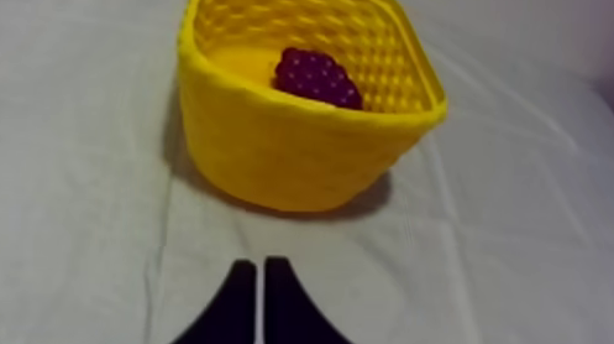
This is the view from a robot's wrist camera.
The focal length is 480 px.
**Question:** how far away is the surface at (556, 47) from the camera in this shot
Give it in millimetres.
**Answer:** 712 millimetres

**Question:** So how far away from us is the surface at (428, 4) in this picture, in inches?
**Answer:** 26 inches

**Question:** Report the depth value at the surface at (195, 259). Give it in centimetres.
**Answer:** 29 centimetres

